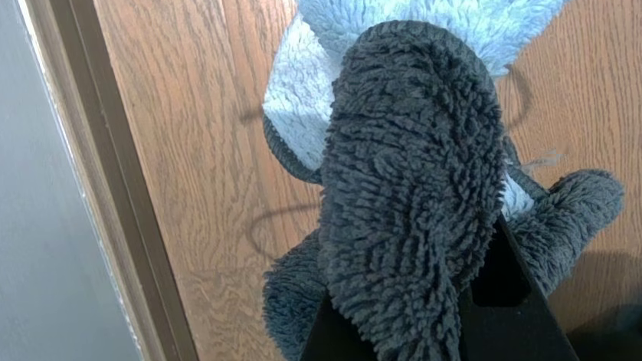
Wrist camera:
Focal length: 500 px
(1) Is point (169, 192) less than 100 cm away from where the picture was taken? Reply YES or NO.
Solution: YES
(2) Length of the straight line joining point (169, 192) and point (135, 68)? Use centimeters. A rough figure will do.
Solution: About 13 cm
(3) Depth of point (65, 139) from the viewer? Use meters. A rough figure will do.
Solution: About 0.45 m
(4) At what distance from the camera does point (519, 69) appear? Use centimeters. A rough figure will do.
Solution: About 45 cm
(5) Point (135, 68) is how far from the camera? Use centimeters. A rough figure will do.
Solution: About 49 cm
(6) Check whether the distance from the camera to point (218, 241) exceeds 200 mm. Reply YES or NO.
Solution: YES
